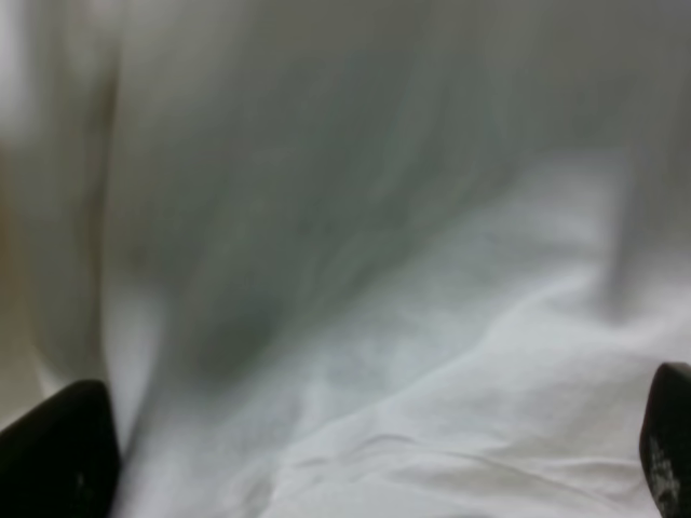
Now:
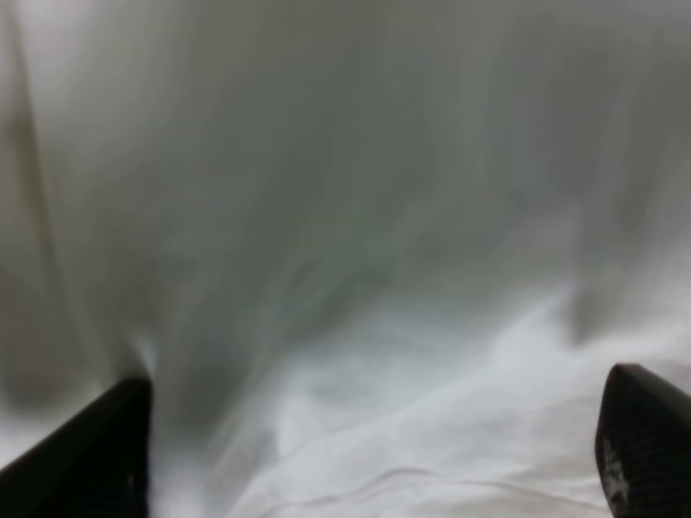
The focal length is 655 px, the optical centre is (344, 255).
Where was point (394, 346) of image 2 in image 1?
[465, 326]
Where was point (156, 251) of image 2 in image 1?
[260, 220]
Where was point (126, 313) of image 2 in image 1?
[226, 275]
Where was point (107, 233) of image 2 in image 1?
[219, 199]
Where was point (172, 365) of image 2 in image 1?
[261, 326]
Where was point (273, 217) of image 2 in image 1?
[370, 196]
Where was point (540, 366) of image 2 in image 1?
[599, 355]
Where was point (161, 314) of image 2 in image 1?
[257, 278]
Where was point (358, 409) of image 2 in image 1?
[425, 382]
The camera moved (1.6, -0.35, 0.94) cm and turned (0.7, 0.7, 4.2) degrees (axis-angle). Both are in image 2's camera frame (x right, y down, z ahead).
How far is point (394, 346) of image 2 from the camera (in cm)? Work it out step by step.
Same point in image 1: (465, 326)
Lens distortion: small
Without the rotation = (465, 326) rotated by (-0.7, -0.7, -4.2) degrees = (462, 325)
Shift in x = 462 - 394 = 68 px
Pixels from centre = 462 - 344 = 118 px
Depth = (focal length * move right - pixels from centre * move ahead) / shift = (655 * 1.6 - 118 * 0.94) / 68 = (1048 - 110.92) / 68 = 937.08 / 68 = 13.8 cm
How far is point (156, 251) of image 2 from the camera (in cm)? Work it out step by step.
Same point in image 1: (260, 220)
Lens distortion: small
Without the rotation = (260, 220) rotated by (-0.7, -0.7, -4.2) degrees = (250, 235)
Shift in x = 250 - 156 = 94 px
Pixels from centre = 250 - 344 = -94 px
Depth = (focal length * move right - pixels from centre * move ahead) / shift = (655 * 1.6 - (-94) * 0.94) / 94 = (1048 - (-88.36)) / 94 = 1136.36 / 94 = 12.1 cm
